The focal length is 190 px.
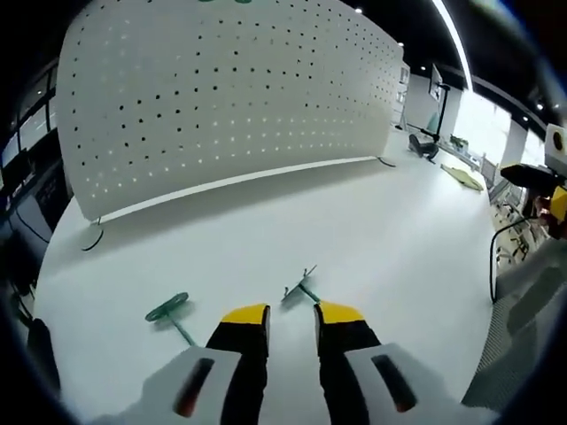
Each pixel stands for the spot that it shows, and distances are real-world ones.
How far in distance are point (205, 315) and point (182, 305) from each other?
24 mm

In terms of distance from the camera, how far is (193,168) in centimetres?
24.1

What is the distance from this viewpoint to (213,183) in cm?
28.5

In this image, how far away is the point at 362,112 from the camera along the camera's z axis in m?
0.354

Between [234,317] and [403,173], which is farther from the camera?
[403,173]

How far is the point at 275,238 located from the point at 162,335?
153 mm

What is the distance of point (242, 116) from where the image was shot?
0.236 metres

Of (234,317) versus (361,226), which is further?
(361,226)

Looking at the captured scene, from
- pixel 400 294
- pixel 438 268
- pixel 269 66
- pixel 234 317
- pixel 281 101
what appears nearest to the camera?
pixel 234 317

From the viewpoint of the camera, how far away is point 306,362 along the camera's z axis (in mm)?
106

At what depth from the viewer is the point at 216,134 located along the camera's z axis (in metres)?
0.231

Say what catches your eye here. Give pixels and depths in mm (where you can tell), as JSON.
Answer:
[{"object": "white pegboard", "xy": [230, 97], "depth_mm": 209}, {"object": "white table", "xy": [399, 248], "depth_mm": 207}, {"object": "black cable", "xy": [492, 257]}, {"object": "round disc", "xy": [169, 310], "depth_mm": 113}]

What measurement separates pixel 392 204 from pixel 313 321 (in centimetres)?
25.3

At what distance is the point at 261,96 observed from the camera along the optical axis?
231mm

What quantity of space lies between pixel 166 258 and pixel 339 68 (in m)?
0.400

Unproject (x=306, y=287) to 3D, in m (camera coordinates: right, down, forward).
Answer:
(0.016, 0.063, 0.160)

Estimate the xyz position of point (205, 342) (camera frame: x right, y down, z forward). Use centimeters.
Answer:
(-6.3, 9.5, 10.9)

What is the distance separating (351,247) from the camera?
0.204 m
